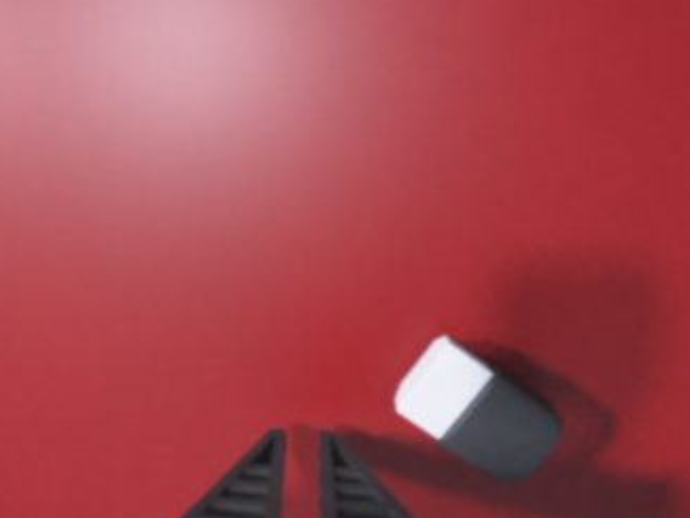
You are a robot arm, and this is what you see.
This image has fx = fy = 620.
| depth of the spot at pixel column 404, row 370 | 17 cm |
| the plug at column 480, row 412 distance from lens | 15 cm |
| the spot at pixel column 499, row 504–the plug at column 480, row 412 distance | 4 cm |
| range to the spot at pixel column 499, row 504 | 17 cm |
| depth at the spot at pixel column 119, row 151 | 16 cm |
